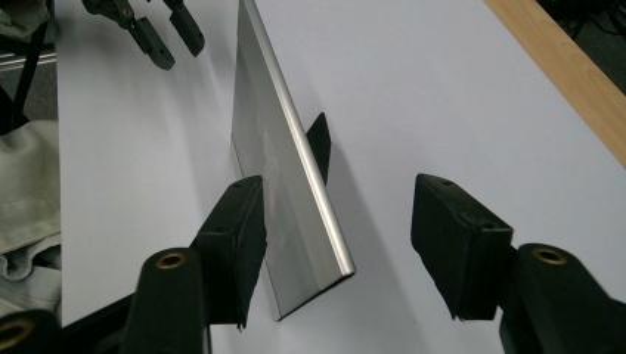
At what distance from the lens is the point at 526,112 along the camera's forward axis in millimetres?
335

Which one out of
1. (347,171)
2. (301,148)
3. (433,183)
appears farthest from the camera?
(347,171)

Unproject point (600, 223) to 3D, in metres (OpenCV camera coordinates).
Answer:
(0.258, 0.042, 0.286)

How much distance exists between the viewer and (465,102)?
0.339 m

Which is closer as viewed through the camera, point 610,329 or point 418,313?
point 610,329

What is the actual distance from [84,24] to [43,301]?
306 millimetres

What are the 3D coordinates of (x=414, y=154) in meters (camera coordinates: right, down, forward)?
(0.098, -0.022, 0.310)

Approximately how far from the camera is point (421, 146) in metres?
0.314

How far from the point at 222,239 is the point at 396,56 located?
1.151 ft

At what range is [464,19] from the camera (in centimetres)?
39.3

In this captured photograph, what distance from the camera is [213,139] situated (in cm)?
31.3

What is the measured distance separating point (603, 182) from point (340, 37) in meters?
0.305

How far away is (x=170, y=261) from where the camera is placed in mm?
68

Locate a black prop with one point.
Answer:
(321,145)

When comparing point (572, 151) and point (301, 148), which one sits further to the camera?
point (572, 151)

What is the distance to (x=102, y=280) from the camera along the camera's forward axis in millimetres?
256

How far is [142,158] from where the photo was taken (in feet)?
0.993
